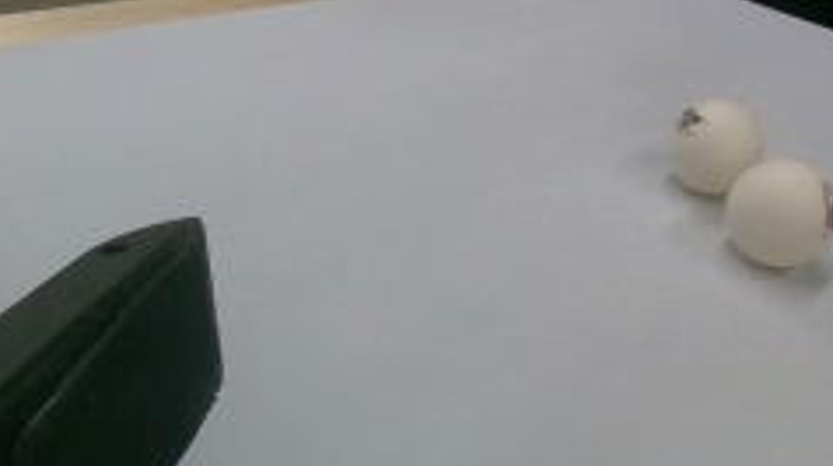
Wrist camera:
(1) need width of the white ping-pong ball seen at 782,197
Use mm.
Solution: 37
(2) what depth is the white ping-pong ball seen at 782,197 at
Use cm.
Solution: 27
